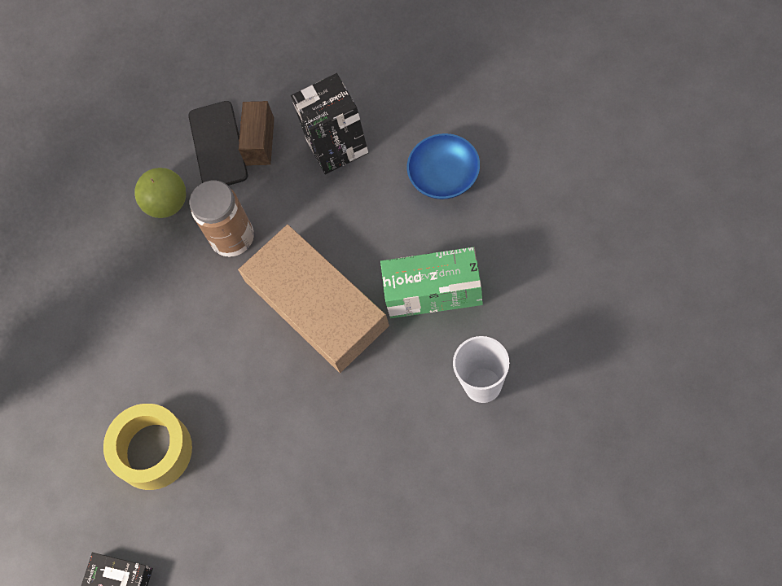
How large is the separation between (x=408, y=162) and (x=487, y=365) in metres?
0.34

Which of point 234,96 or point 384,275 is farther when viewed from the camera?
point 234,96

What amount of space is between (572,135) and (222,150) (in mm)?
538

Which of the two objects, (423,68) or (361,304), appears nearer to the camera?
(361,304)

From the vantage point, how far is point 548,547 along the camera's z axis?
1.44m

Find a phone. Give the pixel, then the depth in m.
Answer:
(217, 143), 1.711 m

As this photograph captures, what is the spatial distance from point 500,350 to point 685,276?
31.0cm

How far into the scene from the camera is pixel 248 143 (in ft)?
5.42

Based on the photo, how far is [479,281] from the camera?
59.63 inches

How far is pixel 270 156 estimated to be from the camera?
5.546 ft

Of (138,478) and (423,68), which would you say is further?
(423,68)

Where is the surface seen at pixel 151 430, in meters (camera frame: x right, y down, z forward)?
(-0.341, 0.195, 1.556)

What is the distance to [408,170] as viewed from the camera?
64.34 inches

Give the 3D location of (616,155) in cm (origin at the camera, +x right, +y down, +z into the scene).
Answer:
(33.7, -20.7, 164.1)

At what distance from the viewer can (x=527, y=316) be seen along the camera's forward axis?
5.121ft

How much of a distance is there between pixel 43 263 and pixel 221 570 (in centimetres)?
55.4

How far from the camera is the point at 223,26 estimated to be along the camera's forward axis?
1.80 m

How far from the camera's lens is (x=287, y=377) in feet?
5.13

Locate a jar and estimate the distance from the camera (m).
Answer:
[221, 218], 1.533 m
